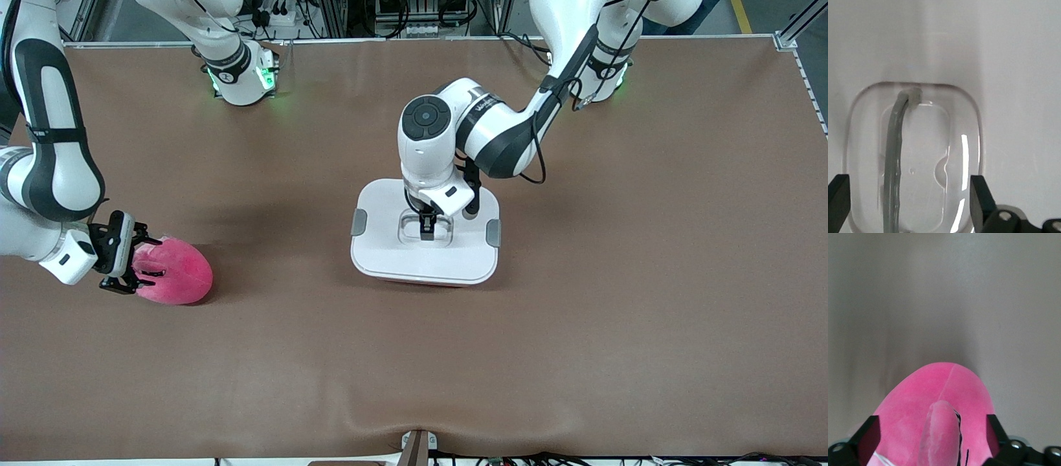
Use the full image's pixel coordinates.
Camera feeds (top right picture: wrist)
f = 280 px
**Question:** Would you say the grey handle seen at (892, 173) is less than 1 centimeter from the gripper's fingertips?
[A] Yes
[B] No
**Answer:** B

